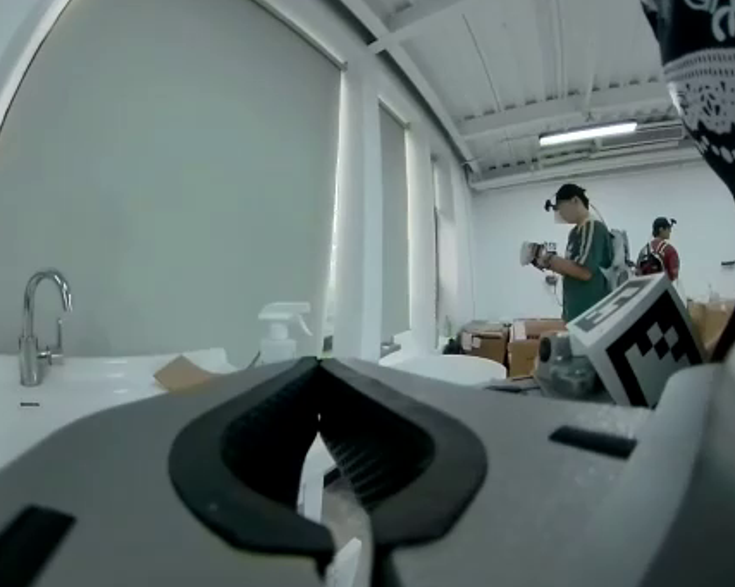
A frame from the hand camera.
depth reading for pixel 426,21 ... 1.36 meters
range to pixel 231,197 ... 0.92 meters
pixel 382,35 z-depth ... 1.45 meters
